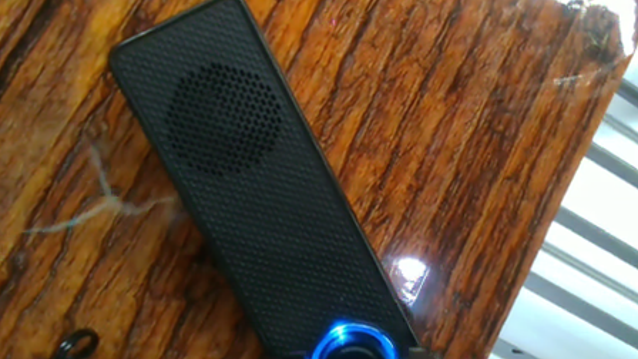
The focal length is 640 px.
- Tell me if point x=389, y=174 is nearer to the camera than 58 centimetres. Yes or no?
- yes
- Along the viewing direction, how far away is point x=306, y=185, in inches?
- 10.2 inches
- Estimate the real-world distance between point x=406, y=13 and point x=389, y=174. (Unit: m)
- 0.083 metres
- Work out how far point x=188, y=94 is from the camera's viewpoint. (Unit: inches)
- 10.1 inches
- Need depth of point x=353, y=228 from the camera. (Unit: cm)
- 26.3 centimetres
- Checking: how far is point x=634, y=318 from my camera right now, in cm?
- 35.6 centimetres
